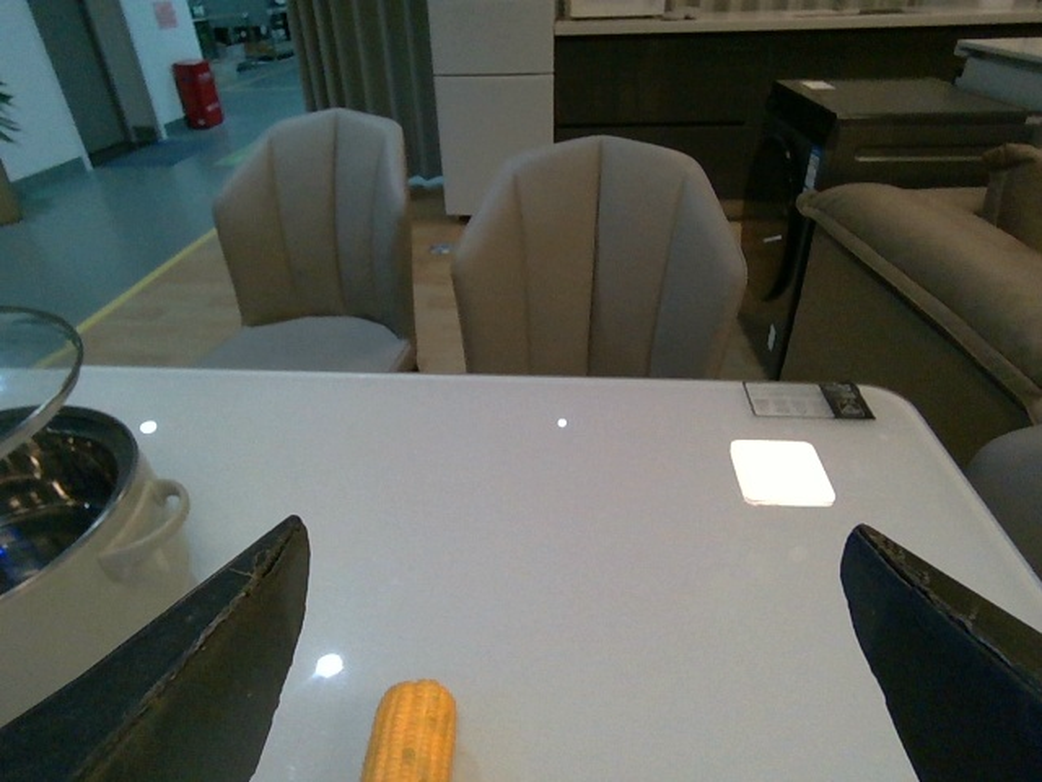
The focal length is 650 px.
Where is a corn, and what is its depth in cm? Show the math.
Pixel: (411, 735)
Edges: (372, 730), (456, 730)
Apparent size = 456 - 372 = 84 px
Real size ~ 5.0 cm
Depth = focal length * real size / apparent size = 650 * 5.0 / 84 = 38.7 cm
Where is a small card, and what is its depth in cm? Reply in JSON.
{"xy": [811, 401], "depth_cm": 78.1}
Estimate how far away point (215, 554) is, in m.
0.57
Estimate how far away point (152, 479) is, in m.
0.46
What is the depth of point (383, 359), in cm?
143.0
